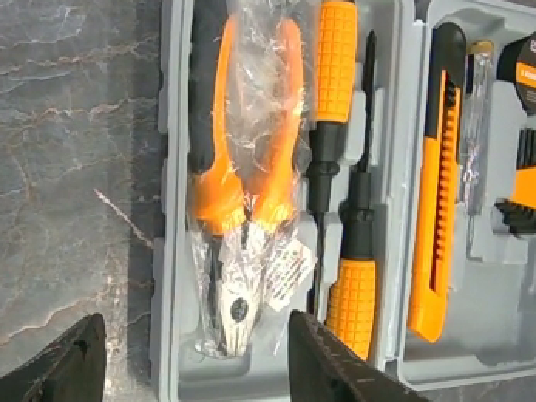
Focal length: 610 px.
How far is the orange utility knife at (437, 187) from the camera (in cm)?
30.4
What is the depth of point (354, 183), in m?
0.290
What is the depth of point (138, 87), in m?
0.255
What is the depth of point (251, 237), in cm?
26.1
